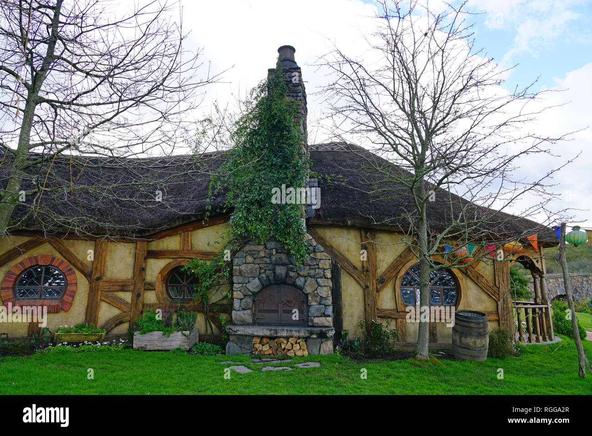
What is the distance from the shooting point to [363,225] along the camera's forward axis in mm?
7520

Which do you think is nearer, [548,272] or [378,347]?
[378,347]

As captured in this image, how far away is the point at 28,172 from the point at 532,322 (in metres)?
14.3

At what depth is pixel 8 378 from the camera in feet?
15.9

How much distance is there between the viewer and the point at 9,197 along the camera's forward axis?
4730mm

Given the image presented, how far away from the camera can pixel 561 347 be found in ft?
26.2

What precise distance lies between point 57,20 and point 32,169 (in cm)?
305

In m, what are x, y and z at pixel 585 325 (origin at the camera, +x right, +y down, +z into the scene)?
(11.60, 4.32, 12.78)

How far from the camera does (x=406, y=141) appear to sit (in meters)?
6.53

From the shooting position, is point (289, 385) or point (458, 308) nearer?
point (289, 385)

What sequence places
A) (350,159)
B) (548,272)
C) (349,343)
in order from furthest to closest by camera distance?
(548,272) > (350,159) > (349,343)

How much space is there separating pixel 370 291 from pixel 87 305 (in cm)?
670

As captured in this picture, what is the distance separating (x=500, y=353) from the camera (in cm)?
685

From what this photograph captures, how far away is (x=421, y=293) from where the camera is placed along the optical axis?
627cm

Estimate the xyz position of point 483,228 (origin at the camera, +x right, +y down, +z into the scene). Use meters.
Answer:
(4.50, 0.24, 7.67)

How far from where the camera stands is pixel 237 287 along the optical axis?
22.5ft

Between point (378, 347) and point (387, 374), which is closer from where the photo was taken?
point (387, 374)

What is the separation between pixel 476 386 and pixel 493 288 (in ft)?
11.2

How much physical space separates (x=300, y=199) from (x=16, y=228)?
643 centimetres

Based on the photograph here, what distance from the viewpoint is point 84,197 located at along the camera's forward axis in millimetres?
7965

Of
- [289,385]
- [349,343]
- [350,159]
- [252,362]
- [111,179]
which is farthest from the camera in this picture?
[350,159]

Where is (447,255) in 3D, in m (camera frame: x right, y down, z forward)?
(3.33, 0.83, 7.00)

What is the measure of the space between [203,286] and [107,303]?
247 centimetres
